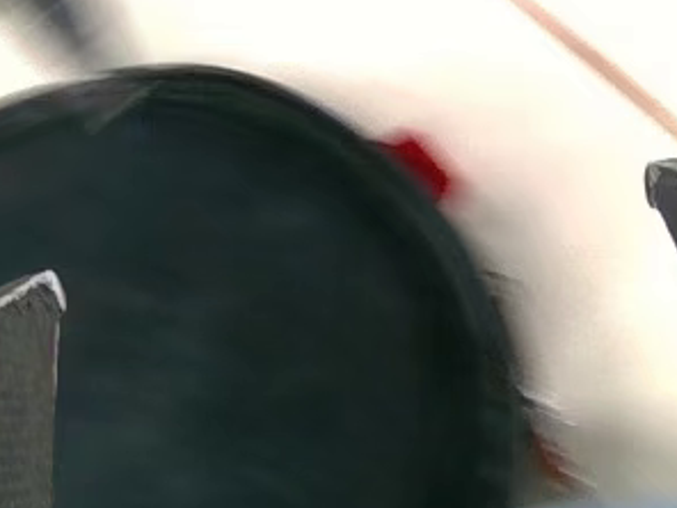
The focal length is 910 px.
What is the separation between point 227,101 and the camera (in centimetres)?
21.3

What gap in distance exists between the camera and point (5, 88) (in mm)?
223

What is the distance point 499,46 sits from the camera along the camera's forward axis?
0.831ft

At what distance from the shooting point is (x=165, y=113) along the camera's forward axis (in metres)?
0.213

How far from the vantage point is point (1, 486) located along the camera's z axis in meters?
0.078

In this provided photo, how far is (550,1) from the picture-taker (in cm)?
26.5
